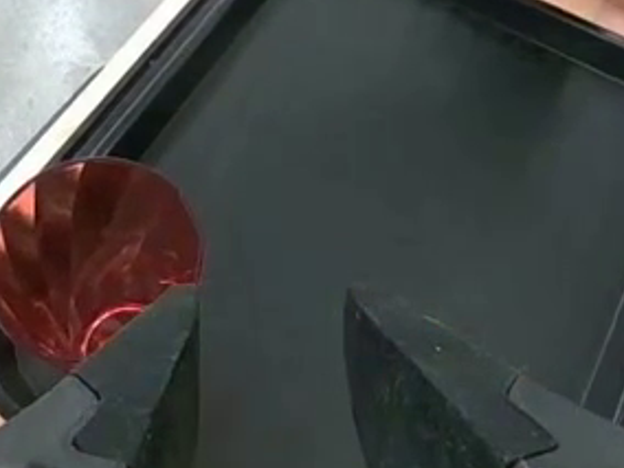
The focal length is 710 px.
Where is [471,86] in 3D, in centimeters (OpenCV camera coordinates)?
(11.5, -10.9, 53.8)

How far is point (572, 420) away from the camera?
71 mm

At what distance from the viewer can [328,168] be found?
0.491 metres

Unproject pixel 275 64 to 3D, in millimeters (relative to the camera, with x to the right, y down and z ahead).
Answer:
(-28, -125, 522)

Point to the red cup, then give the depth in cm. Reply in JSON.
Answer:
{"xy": [93, 260], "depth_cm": 33.7}

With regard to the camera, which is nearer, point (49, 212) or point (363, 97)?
point (49, 212)

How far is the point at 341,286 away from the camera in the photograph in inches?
17.98

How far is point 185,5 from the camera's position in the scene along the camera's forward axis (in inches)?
20.40

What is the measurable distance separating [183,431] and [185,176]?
1.304 ft

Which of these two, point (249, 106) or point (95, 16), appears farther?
point (95, 16)

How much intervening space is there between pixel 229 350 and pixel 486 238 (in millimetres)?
186

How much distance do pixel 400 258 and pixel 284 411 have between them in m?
0.125

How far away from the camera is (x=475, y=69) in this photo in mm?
546

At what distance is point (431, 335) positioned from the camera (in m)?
0.091

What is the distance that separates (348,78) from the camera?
0.527 metres

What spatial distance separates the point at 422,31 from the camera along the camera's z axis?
21.85 inches

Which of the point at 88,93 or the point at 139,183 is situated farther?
the point at 88,93

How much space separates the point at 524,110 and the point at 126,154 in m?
0.288
